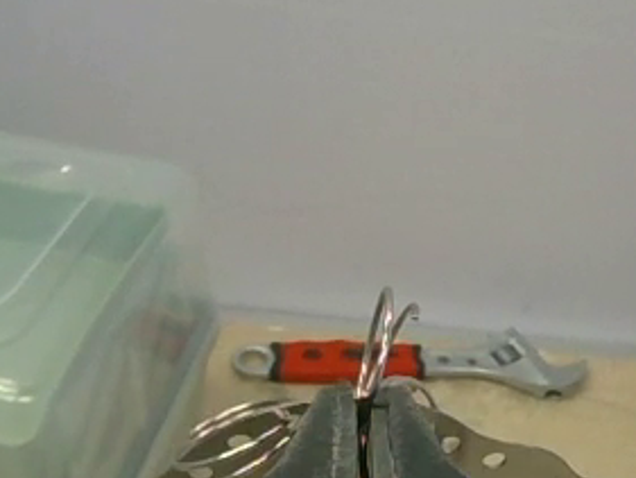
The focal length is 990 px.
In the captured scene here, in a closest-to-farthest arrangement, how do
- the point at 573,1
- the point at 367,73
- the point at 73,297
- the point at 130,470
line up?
the point at 73,297, the point at 130,470, the point at 573,1, the point at 367,73

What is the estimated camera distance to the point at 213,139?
2.303 ft

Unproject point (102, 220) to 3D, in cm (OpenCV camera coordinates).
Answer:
(-10.2, -0.9, 47.7)

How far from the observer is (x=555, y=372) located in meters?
0.71

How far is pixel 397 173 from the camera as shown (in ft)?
2.31

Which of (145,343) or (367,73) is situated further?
(367,73)

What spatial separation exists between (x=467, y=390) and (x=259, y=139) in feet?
0.76

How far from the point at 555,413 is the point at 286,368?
19.2 centimetres

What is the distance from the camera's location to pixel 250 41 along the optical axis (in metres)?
0.66

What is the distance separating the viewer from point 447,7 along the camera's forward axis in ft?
2.08

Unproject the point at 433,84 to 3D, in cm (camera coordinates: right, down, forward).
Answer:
(8.0, -10.5, 66.5)

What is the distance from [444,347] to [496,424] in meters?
0.08

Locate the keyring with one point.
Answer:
(379, 352)

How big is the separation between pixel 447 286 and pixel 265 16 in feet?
0.83

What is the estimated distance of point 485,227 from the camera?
72.5 cm

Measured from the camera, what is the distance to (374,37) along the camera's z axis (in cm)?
65.0

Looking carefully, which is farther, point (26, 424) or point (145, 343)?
point (145, 343)

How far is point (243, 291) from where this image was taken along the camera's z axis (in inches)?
30.51
